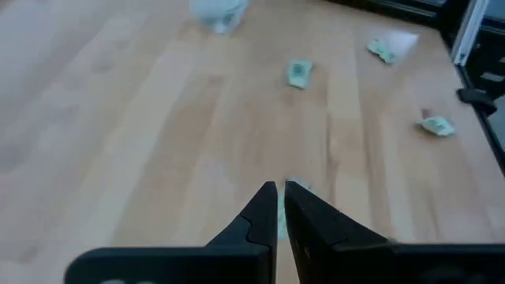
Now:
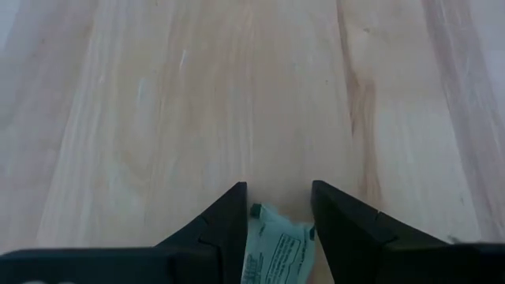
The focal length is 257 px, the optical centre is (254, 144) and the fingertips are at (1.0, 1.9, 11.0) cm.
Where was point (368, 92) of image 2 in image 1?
[335, 166]
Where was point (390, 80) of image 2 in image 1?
[344, 163]
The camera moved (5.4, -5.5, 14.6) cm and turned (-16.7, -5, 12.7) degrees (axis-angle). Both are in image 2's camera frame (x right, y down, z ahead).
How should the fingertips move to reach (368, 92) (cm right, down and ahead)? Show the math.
In image 1: (335, 166)
Lens distortion: small
With the camera's turn undone = (335, 166) rotated by (16.7, 5, -12.7) degrees = (358, 68)
Parallax in y = 68 − 92 = -24 px
Pixels from centre = 68 − 144 = -76 px
Depth = (focal length × move down − pixels from centre × move ahead) ÷ parallax = (257 × (-5.5) − (-76) × 14.6) ÷ (-24) = (-1413.5 − (-1109.6)) ÷ (-24) = -303.9 ÷ (-24) = 12.7 cm
Right of the camera = (x − centre x) × depth ÷ focal length = (368 − 254) × 12.7 ÷ 257 = 5.6 cm
Down from the camera = (y − centre y) × depth ÷ focal length = (92 − 144) × 12.7 ÷ 257 = -2.6 cm
Offset = (right, down, depth) − fingertips = (5.6, -2.6, 12.7) − (1.0, 1.9, 11.0) = (4.6, -4.5, 1.7) cm
Between the fingers? no
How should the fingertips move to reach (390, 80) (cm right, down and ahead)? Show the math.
In image 1: (344, 163)
Lens distortion: small
With the camera's turn undone = (344, 163) rotated by (16.7, 5, -12.7) degrees = (367, 62)
Parallax in x = 367 − 390 = -23 px
Pixels from centre = 367 − 254 = 113 px
Depth = (focal length × move right − pixels from centre × move ahead) ÷ parallax = (257 × 5.4 − 113 × 14.6) ÷ (-23) = (1387.8 − 1649.8) ÷ (-23) = -262 ÷ (-23) = 11.4 cm
Right of the camera = (x − centre x) × depth ÷ focal length = (390 − 254) × 11.4 ÷ 257 = 6.0 cm
Down from the camera = (y − centre y) × depth ÷ focal length = (80 − 144) × 11.4 ÷ 257 = -2.8 cm
Offset = (right, down, depth) − fingertips = (6.0, -2.8, 11.4) − (1.0, 1.9, 11.0) = (5.0, -4.7, 0.4) cm
Between the fingers? no
